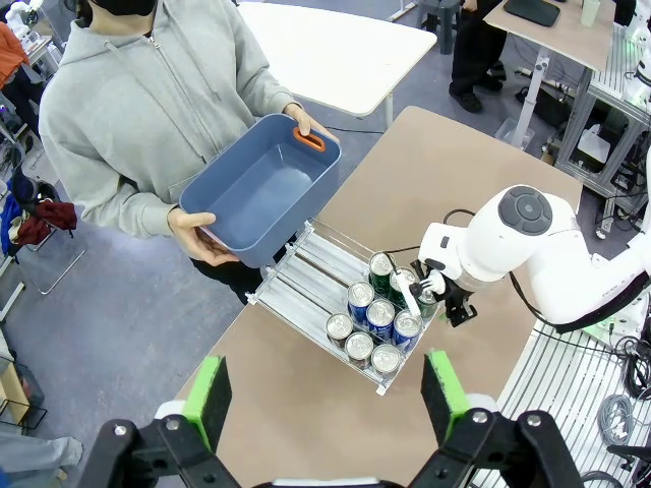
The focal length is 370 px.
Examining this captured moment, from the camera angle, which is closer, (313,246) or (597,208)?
(313,246)

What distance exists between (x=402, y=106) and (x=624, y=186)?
1539 millimetres

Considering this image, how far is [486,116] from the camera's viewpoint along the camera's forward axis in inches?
87.50

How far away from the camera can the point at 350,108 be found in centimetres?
112.0

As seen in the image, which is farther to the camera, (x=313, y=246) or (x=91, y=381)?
(x=91, y=381)

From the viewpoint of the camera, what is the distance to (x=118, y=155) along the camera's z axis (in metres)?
0.574

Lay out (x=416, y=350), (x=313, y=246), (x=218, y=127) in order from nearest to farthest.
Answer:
(x=218, y=127) → (x=416, y=350) → (x=313, y=246)

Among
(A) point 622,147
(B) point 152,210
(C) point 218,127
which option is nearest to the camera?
(B) point 152,210

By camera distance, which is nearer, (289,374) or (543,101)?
(289,374)

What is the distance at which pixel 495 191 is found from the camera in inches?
35.39

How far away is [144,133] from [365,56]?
3.170 feet

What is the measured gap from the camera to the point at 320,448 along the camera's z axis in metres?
0.678

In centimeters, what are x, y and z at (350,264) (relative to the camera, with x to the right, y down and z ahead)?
(5.5, 4.3, 85.7)

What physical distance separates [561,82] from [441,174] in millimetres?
2327

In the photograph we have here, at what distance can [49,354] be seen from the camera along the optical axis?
1800 millimetres

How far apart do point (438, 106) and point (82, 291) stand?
105.65 inches

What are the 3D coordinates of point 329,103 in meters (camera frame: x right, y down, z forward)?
(0.007, -0.473, 1.146)

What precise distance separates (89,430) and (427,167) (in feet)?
6.947

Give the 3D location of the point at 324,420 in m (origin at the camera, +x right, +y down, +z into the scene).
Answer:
(-0.004, 0.363, 0.706)

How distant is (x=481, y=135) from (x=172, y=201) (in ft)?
2.841

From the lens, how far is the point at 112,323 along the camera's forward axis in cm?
185.7

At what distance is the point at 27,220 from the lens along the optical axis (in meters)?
1.703

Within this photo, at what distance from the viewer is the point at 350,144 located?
7.412 ft
